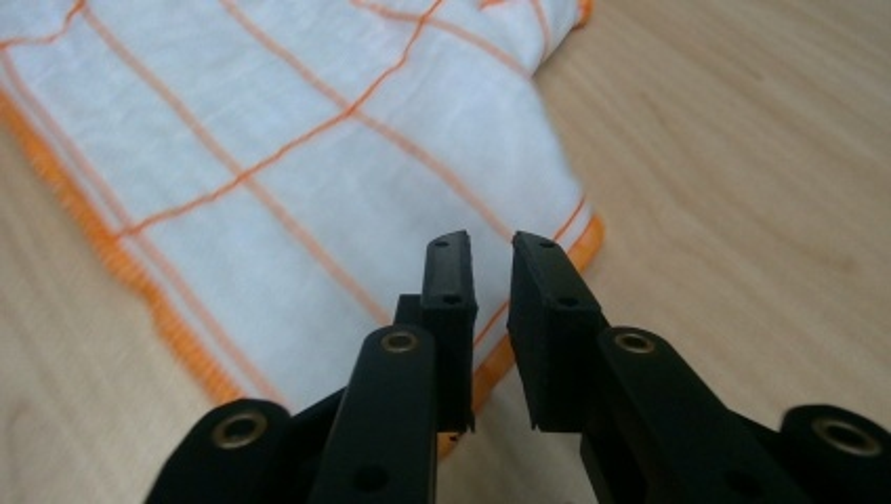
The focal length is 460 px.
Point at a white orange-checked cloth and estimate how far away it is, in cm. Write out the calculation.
Location: (267, 139)
Edge pixels: (66, 205), (587, 205)
Apparent size = 587 - 66 = 521 px
True size ≈ 16.3 cm
Distance = focal length · true size / apparent size = 460 · 16.3 / 521 = 14.4 cm
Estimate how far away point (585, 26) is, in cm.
20.8
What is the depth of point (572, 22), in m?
0.201
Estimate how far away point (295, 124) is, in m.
0.162
